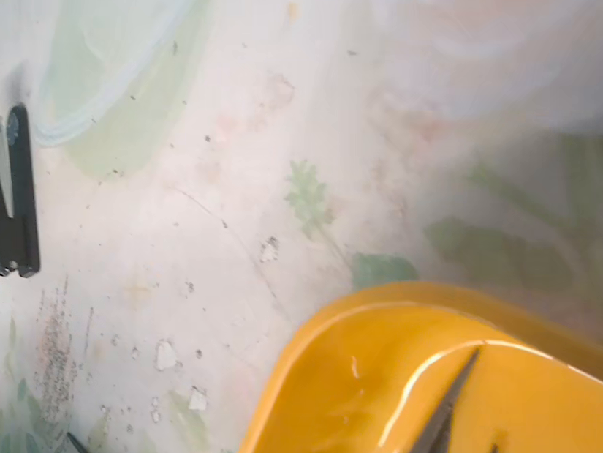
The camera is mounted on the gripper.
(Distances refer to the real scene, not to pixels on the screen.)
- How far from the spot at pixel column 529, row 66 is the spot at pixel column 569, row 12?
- 0.017 m
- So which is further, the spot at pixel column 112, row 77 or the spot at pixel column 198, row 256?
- the spot at pixel column 112, row 77
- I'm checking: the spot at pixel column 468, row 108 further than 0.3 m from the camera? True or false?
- false
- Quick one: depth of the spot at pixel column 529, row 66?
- 0.197 m
